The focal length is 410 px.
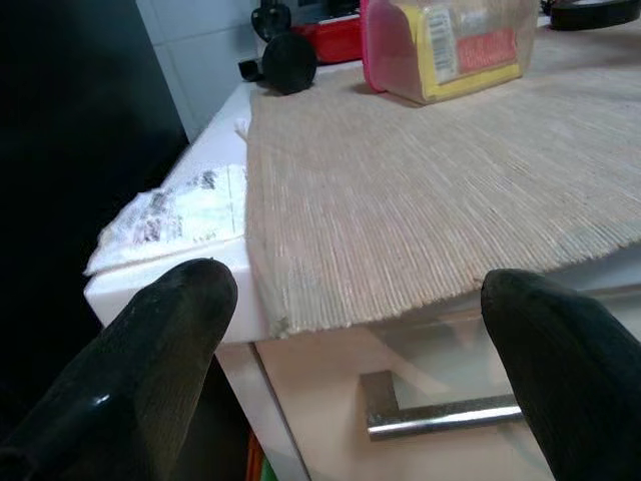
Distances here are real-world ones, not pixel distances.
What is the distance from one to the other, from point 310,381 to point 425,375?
54 mm

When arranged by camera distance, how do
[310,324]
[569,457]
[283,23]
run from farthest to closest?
[283,23] > [310,324] > [569,457]

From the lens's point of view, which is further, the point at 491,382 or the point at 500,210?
the point at 491,382

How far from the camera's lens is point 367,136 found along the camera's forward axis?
22.3 centimetres

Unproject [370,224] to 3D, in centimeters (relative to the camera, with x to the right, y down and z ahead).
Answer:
(1.7, -0.5, 14.5)

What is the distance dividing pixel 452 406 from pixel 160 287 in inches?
5.59

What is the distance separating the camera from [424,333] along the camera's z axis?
0.175 metres

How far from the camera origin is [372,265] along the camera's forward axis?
12.9cm

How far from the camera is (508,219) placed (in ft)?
0.436

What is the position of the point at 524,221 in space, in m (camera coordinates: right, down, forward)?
(0.066, -0.006, 0.131)

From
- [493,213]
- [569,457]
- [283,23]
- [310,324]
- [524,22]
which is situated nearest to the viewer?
[569,457]

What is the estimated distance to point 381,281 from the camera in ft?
0.405

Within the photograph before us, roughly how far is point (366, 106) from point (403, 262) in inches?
6.78

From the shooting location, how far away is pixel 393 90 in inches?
10.64

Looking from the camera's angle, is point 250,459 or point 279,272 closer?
point 279,272

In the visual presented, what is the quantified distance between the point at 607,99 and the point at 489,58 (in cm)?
7.3

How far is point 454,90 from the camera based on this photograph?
24.9 centimetres

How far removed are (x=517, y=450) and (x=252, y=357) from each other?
0.550 ft

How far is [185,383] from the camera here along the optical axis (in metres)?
0.074

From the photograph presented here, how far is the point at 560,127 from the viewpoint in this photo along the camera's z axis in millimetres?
187

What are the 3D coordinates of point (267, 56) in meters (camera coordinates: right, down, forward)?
(-0.044, -0.150, 0.331)

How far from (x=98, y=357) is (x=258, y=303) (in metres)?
0.085

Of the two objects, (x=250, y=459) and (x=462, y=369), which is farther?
(x=250, y=459)
